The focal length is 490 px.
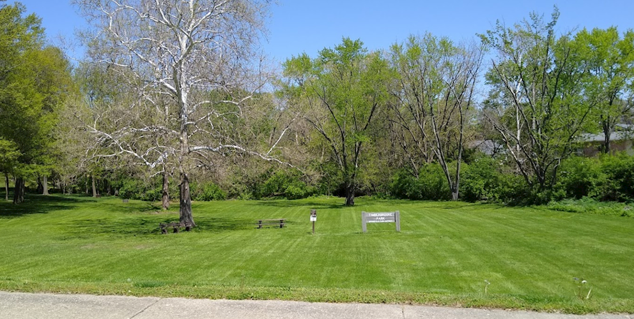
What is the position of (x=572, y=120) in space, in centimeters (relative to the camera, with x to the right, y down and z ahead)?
(1266, -195, 2450)

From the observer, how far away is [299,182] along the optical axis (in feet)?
147

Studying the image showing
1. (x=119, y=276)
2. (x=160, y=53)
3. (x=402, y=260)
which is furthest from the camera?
(x=160, y=53)

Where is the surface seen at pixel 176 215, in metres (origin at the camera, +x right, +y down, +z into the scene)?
(-8.46, 3.37, 29.80)

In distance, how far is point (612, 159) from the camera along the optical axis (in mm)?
23141

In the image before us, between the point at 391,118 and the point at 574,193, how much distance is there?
23.2 metres

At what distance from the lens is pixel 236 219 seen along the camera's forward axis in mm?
26062

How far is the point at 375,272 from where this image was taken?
968 cm

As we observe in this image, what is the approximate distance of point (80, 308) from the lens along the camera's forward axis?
20.8ft

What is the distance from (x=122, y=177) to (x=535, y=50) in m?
33.3

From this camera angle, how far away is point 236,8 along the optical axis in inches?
689

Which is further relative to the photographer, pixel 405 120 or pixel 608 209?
pixel 405 120

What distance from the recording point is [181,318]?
593cm

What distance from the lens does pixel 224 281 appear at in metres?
8.90

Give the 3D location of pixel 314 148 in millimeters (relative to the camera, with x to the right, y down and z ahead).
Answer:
(-177, -836, 39156)

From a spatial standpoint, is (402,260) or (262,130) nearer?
(402,260)

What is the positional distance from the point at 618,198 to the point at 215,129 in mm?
17772

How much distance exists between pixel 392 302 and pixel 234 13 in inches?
539

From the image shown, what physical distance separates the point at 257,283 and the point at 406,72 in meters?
30.9

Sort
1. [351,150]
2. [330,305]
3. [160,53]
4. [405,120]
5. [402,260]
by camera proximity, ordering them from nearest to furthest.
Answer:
[330,305] → [402,260] → [160,53] → [351,150] → [405,120]

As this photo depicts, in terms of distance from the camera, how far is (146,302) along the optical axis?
662 centimetres

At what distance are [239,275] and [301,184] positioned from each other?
35.6 m

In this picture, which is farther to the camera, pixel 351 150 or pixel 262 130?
pixel 351 150
